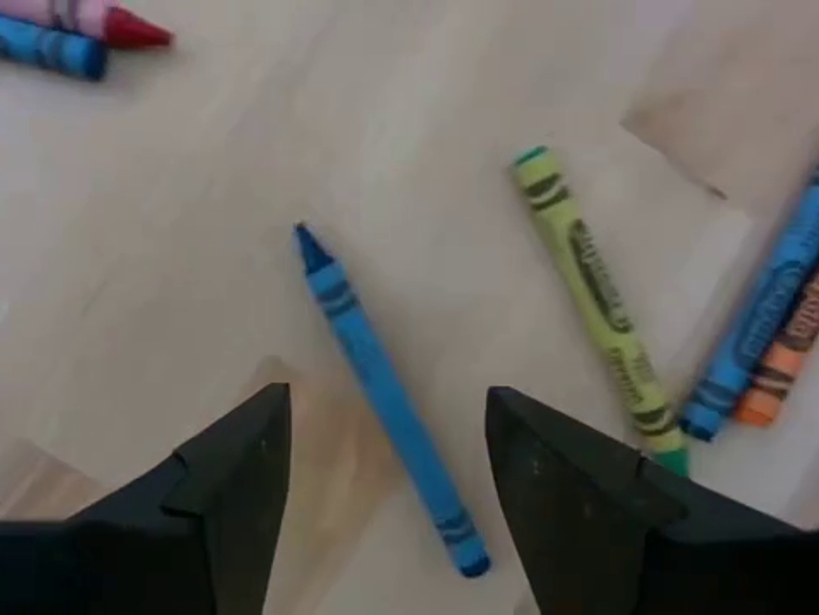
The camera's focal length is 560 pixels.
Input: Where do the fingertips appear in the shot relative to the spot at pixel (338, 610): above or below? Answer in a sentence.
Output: In the shot, the fingertips are above the spot at pixel (338, 610).
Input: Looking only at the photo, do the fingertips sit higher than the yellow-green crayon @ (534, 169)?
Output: No.
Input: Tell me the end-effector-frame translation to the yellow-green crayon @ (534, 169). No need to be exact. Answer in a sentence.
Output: It's 3 cm to the right, 4 cm up and 4 cm forward.
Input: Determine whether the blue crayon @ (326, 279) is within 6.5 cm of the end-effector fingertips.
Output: Yes.
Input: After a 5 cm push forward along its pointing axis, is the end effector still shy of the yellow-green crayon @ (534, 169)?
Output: No.
